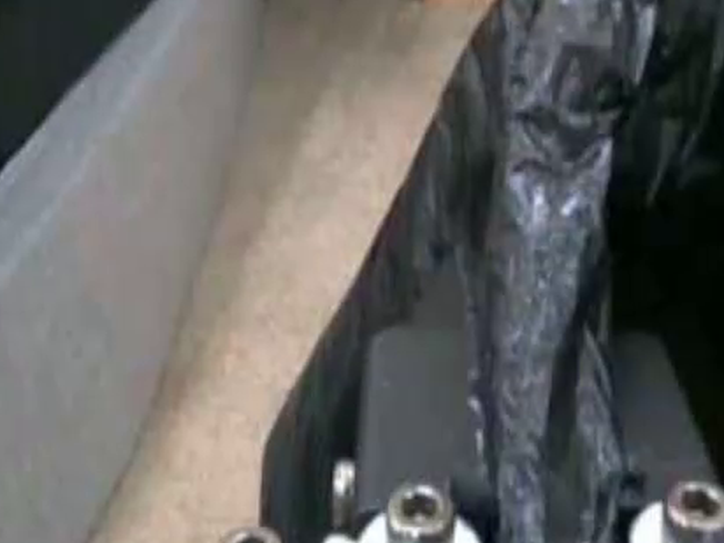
Q1. The point at <225, 287> and the point at <598, 139>: which one is nearer to the camera?
A1. The point at <598, 139>

Q2. Depth reading at the point at <53, 7> in inches? Round it. Write numbers in words.
A2. Twenty-three inches

Q3. Is the point at <30, 120> nearer to the camera than the point at <593, 64>, or the other way round?
A3. The point at <593, 64>

Q4. how far away is the point at <67, 378> from the camera in this shot
(Unit: inches) Round it. Write numbers in words.
A4. Twenty-one inches

Q5. From the camera, how far is the point at <524, 51> in inches? Round it. Write numbers in words.
A5. Five inches

Q6. How far would I have to move to get from the point at <53, 7> to the point at <524, 51> in a straight line in inches? Round it. Write numbers in words.
A6. Twenty inches

